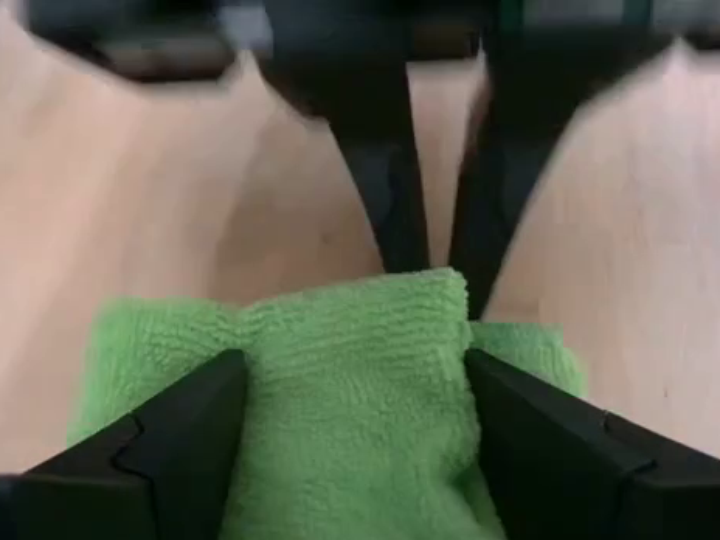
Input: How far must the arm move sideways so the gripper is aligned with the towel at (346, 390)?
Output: The lateral shift required before the jaws line up with the towel at (346, 390) is 0.004 m to the left.
